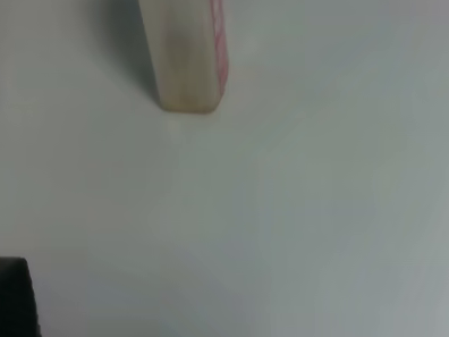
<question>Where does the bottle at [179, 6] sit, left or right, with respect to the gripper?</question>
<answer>left</answer>
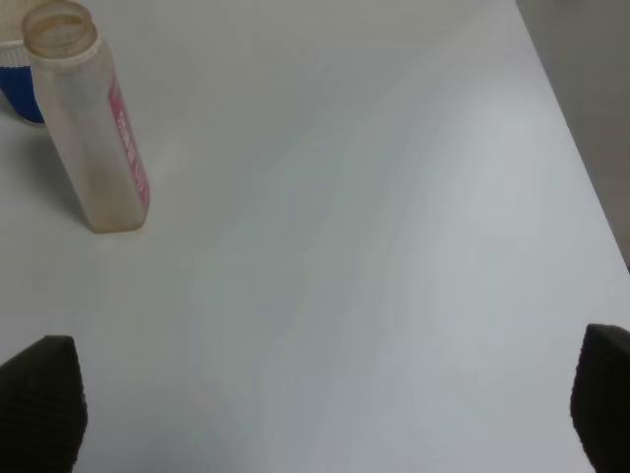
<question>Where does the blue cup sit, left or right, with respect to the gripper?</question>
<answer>left</answer>
